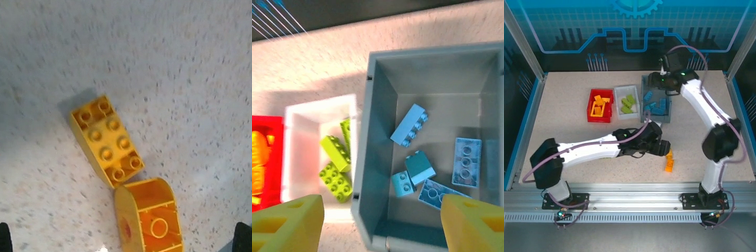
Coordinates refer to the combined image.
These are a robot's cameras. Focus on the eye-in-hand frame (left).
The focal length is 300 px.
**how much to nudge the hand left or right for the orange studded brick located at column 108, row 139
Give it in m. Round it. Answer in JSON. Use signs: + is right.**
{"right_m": -0.01}

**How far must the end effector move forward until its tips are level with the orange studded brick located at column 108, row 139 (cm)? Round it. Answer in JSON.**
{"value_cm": 12}

